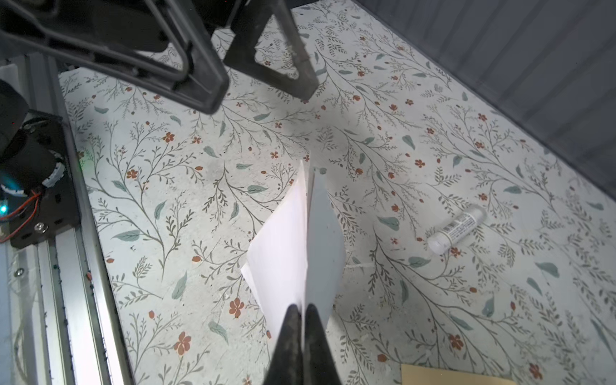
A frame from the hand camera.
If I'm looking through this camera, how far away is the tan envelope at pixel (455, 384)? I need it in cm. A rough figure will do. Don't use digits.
Twenty-eight centimetres.

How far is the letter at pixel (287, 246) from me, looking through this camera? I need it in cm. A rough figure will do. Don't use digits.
Eleven centimetres.

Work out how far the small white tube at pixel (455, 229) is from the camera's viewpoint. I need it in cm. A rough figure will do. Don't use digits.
Thirty-four centimetres.

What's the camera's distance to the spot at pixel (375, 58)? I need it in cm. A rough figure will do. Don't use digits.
Fifty-four centimetres.

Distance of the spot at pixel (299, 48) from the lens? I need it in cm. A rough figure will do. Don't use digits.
Sixteen centimetres.

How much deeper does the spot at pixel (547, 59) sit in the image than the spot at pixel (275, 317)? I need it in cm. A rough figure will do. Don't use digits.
Thirty-one centimetres.

